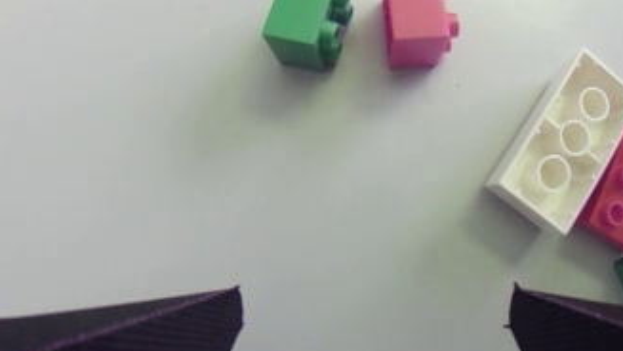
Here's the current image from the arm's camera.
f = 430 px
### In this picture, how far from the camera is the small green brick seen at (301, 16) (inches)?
5.4 inches

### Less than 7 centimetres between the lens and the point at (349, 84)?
no

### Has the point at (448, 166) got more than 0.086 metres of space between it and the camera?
yes

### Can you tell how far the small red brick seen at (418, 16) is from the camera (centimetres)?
13.3 centimetres

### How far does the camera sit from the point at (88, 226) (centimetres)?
17.8 centimetres

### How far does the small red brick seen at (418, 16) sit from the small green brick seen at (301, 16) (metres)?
0.038 metres

